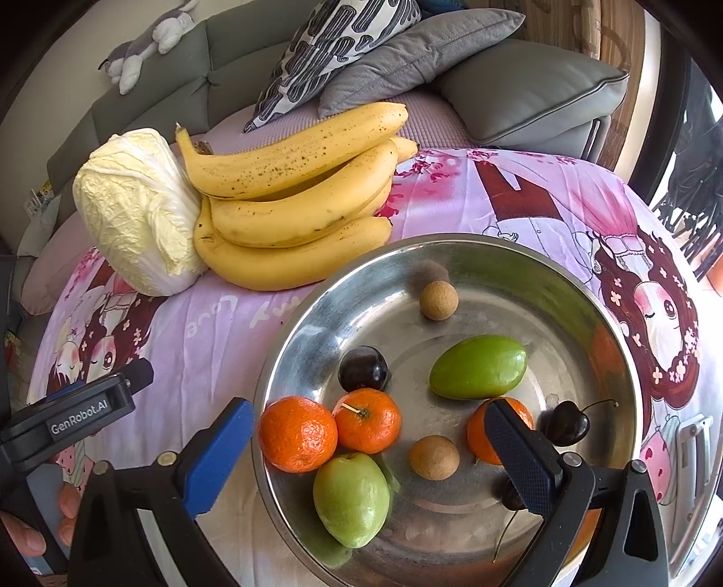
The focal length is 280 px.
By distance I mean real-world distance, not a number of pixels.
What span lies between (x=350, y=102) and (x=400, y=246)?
378 millimetres

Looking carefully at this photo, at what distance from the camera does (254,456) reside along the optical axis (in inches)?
5.10

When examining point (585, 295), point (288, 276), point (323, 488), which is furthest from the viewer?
point (288, 276)

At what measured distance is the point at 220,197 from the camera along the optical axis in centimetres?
17.9

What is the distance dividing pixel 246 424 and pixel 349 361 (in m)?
0.07

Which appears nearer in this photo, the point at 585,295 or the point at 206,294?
the point at 585,295

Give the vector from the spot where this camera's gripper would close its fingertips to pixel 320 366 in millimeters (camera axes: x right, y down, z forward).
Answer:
(-31, -6, 46)

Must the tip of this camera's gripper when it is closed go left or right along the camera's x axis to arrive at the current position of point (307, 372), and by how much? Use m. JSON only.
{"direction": "left", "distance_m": 0.038}

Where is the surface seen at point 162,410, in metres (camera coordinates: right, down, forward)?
(-0.173, 0.078, 0.179)

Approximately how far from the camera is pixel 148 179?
13.2 cm

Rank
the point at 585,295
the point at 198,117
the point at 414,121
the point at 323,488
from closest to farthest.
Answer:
the point at 323,488 → the point at 585,295 → the point at 414,121 → the point at 198,117

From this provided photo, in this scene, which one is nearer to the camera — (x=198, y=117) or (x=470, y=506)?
(x=470, y=506)

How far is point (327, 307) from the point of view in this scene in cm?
17.5

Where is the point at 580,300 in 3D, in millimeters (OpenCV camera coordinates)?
(144, -12, 146)

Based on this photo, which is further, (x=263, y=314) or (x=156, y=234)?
(x=263, y=314)

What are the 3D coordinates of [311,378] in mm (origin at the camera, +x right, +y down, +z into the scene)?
(-35, 38, 170)

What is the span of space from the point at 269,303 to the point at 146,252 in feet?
0.38

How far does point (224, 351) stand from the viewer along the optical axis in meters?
0.20

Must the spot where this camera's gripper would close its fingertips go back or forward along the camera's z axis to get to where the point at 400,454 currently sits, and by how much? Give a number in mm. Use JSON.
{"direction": "forward", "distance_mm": 21}

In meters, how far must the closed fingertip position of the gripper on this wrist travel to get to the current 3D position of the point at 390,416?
0.02

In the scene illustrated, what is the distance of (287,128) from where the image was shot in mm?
392

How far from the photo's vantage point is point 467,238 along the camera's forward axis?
17.7cm

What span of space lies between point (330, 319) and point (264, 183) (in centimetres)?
11.1

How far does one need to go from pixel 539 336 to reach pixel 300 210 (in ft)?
0.62

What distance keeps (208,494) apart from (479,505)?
0.14 meters

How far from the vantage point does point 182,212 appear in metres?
0.18

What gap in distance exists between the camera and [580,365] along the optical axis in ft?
0.48
